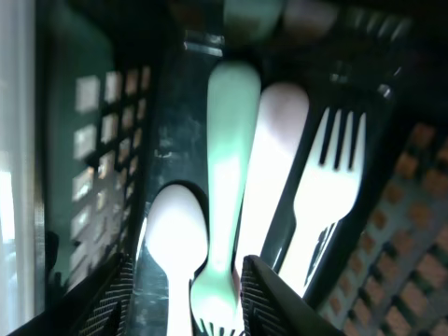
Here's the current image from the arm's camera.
Q: how far ahead of the gripper tips is the white plastic fork at (329,182) along its axis
Roughly is fine.
A: 49 millimeters in the pointing direction.
Q: The gripper needs to line up with the white utensil at (175,229); what side-to-side move does that take? Roughly is fine.
A: About 5 millimeters to the left, I think.
Q: Move the jaws to point at the white plastic fork at (329,182): how far each way? Roughly is fine.
A: Roughly 65 millimeters to the right and 8 millimeters up.
Q: How far must I push the gripper forward so the fingertips line up with the white utensil at (175,229)? Roughly is fine.
A: The white utensil at (175,229): 54 millimeters.
